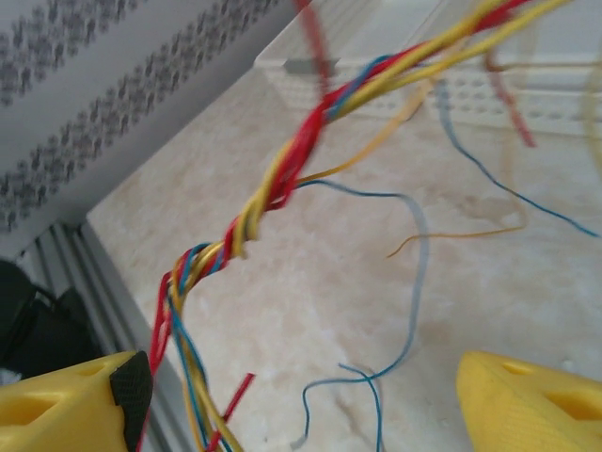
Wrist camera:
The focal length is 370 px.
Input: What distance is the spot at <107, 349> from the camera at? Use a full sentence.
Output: In this image, the depth of the spot at <107, 349> is roughly 0.390 m.
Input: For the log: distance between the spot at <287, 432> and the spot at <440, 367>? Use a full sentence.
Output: Between the spot at <287, 432> and the spot at <440, 367>, the distance is 0.116 m.
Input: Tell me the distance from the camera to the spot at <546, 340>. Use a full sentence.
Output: In camera coordinates, the spot at <546, 340> has a depth of 0.228 m.
